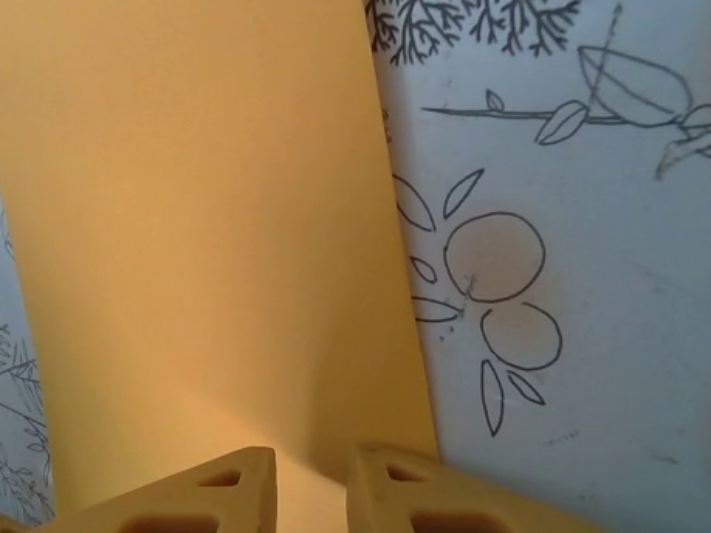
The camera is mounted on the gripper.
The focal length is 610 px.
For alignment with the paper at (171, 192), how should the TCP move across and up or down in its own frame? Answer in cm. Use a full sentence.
In the tool frame, pointing the fingers straight at the paper at (171, 192) calls for a shift of 2.4 centimeters left and 3.6 centimeters up.
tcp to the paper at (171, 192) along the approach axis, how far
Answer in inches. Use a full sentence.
Measured along the approach axis, the fingertips are short of the paper at (171, 192) by 1.1 inches.
